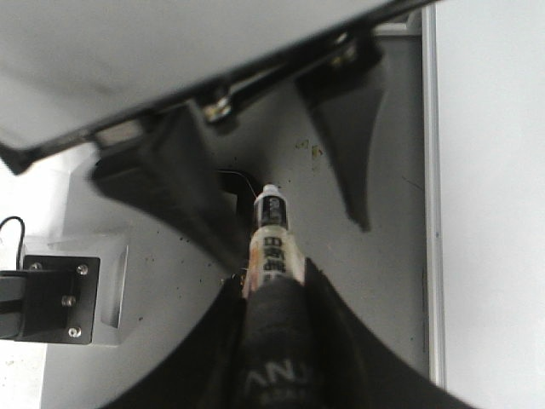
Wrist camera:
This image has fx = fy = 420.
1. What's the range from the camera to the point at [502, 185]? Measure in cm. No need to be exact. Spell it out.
thirty-seven centimetres
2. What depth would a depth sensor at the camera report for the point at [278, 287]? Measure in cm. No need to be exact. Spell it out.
ten centimetres
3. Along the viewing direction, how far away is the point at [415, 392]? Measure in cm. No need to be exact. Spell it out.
six centimetres
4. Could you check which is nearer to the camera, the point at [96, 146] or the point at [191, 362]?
the point at [191, 362]
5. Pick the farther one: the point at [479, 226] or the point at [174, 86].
the point at [479, 226]
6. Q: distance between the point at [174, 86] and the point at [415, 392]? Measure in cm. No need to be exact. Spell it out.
nine centimetres
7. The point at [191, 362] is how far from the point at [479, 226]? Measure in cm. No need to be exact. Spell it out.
thirty-eight centimetres
